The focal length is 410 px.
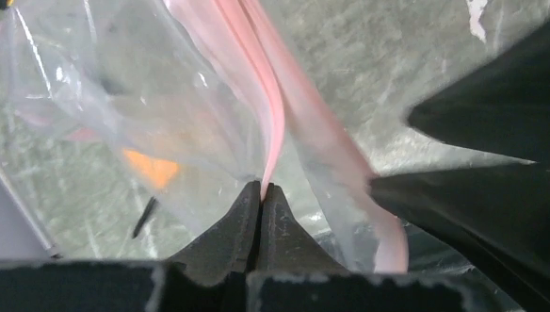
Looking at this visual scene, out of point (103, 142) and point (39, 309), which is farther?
point (103, 142)

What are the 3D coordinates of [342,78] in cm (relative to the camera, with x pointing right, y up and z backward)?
(5.5, 6.3, -33.0)

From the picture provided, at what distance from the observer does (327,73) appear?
331mm

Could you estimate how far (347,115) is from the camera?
0.340 metres

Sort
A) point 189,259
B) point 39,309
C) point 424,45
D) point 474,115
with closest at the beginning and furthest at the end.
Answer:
point 39,309 → point 189,259 → point 474,115 → point 424,45

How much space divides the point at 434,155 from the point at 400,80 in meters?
0.068

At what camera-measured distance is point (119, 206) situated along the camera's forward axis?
0.448 metres

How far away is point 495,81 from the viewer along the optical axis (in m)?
0.096

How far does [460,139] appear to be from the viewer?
13.0 centimetres

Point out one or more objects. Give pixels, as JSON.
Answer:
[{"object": "zip-top bag", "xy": [111, 94]}, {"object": "zipper", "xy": [215, 19]}]

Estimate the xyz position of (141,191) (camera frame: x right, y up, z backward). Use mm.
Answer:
(-140, -37, -432)

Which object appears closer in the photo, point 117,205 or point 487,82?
point 487,82

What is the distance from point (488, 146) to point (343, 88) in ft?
0.707

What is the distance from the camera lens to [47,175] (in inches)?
18.22

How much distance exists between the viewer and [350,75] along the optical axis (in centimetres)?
32.7

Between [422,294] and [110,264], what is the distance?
26mm

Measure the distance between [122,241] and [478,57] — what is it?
402mm

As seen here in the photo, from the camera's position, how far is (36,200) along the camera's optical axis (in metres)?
0.482
